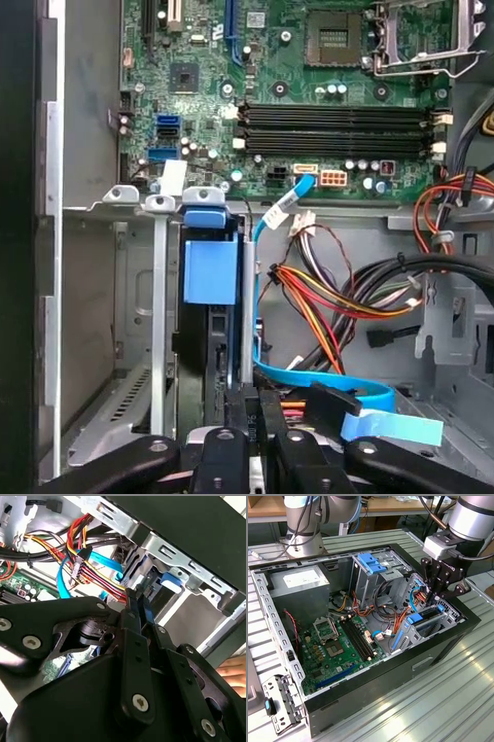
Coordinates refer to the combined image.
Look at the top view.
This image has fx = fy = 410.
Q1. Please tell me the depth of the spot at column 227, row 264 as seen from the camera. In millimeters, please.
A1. 169 millimetres

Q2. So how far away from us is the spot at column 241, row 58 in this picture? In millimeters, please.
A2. 304 millimetres

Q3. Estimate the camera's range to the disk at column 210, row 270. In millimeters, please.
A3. 169 millimetres

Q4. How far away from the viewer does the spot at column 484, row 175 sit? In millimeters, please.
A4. 323 millimetres

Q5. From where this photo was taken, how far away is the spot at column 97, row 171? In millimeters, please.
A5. 266 millimetres

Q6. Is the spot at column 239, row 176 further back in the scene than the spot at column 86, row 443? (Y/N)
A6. Y

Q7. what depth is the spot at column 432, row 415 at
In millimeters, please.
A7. 290 millimetres

